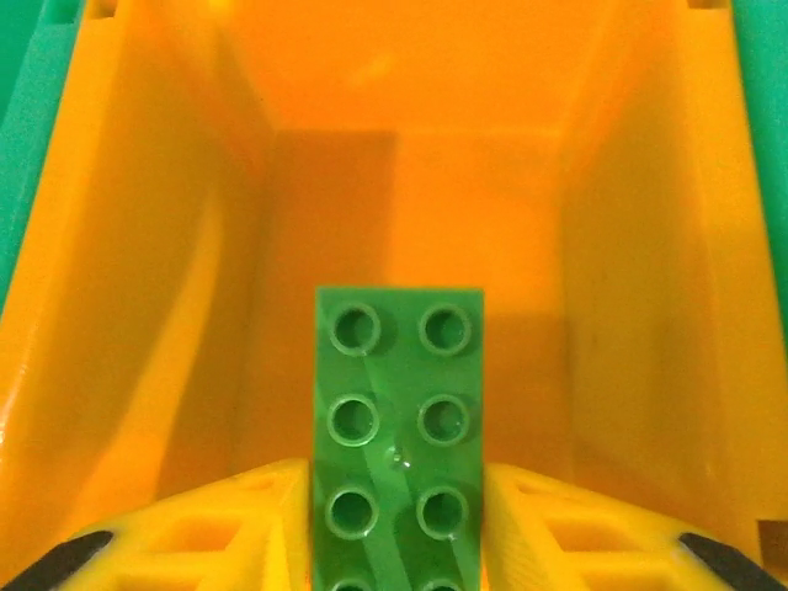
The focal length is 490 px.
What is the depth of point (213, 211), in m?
0.13
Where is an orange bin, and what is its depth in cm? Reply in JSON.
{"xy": [640, 308], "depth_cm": 9.5}
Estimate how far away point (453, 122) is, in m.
0.16
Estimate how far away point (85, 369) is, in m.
0.09
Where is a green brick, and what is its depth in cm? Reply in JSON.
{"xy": [397, 431], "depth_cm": 8.2}
